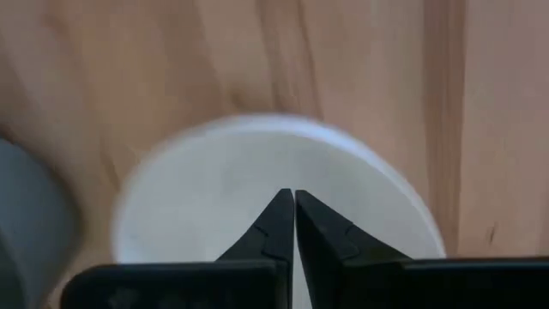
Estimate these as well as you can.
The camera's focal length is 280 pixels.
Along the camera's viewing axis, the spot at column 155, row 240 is 8 in out.
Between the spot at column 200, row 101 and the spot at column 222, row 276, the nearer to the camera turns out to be the spot at column 222, row 276.
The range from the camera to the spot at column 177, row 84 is 7 in.
